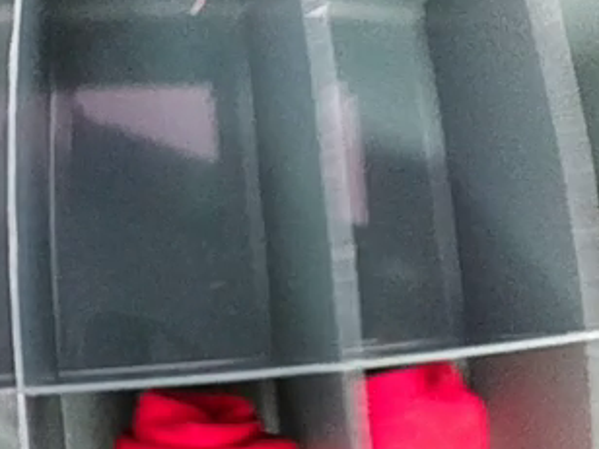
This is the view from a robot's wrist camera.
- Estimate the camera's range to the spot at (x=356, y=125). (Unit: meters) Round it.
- 0.20 m
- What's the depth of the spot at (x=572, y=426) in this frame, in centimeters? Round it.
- 14 cm
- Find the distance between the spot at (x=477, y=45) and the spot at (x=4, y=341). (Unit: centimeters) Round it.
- 15 cm
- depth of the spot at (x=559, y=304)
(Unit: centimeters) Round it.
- 15 cm
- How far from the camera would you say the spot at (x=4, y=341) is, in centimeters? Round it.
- 16 cm
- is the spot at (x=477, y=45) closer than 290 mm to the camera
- yes
